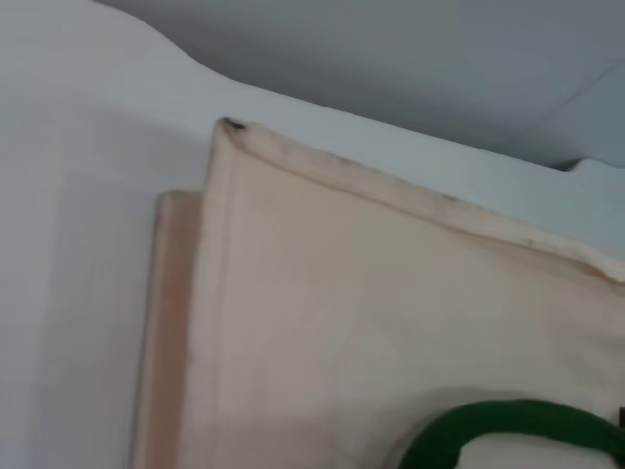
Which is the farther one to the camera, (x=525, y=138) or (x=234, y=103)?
(x=525, y=138)

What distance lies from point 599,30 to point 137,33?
26.8 cm

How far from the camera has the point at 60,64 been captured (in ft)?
0.943

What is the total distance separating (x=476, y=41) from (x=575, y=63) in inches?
3.04

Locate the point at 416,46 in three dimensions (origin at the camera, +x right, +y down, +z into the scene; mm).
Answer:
(65, -113, 353)

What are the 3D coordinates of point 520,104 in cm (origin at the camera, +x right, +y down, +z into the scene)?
(14.7, -9.2, 41.3)

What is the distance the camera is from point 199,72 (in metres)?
0.330

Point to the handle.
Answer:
(508, 425)

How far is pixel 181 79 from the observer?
32.1 centimetres

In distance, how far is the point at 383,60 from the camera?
0.360 m

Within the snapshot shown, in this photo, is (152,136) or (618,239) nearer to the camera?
(152,136)

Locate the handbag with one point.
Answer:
[371, 313]

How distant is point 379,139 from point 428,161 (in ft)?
0.130

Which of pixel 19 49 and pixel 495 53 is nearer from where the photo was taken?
pixel 19 49

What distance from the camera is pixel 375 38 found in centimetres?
34.4

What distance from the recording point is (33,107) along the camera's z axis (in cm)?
27.2

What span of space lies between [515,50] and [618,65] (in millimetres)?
81

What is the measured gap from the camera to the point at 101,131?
0.935ft

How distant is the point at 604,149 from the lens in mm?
486
